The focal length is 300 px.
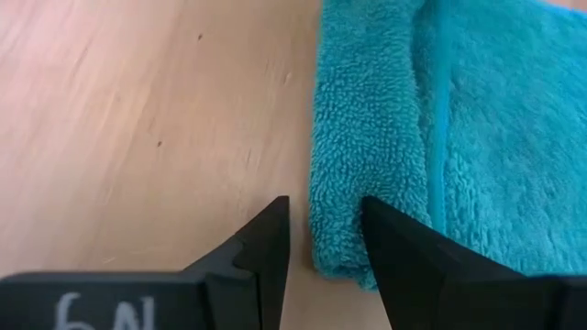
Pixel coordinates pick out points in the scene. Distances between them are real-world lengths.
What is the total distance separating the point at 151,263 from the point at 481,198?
127mm

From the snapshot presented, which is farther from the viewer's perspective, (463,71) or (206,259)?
(463,71)

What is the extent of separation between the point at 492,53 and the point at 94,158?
176 millimetres

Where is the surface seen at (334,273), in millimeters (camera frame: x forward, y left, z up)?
(105, -14, -38)

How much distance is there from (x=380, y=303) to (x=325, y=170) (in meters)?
0.053

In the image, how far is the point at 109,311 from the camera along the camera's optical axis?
3.7cm

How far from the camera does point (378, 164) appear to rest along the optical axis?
113mm

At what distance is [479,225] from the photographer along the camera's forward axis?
0.386 feet

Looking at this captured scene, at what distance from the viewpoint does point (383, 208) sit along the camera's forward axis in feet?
0.311

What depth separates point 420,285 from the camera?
66 mm

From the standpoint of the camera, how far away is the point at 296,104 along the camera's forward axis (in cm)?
12.0

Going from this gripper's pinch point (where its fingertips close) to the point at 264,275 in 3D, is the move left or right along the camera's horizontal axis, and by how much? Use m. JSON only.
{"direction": "left", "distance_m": 0.018}

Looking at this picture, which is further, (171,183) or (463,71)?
(463,71)

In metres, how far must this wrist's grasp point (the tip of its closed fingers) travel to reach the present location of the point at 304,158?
0.023

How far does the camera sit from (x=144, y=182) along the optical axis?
103mm

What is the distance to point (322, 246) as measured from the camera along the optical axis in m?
0.105

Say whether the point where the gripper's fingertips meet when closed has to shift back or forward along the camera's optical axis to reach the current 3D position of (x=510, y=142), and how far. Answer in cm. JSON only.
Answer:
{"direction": "forward", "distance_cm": 2.3}

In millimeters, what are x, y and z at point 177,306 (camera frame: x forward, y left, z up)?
(37, 15, -18)

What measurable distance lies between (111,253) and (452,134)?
136 mm

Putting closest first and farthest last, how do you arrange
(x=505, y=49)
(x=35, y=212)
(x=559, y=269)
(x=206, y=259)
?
(x=206, y=259), (x=35, y=212), (x=559, y=269), (x=505, y=49)

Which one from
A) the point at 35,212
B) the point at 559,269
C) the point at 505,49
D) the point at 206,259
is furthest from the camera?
the point at 505,49

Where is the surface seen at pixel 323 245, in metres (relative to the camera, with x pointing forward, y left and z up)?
(0.104, -0.010, -0.028)

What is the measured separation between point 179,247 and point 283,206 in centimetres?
3.8

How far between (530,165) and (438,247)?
9.5 cm

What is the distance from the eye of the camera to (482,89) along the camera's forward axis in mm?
136

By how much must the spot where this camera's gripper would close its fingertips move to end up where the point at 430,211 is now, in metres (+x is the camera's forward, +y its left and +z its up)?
(0.005, -0.041, 0.001)

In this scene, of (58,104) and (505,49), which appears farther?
(505,49)
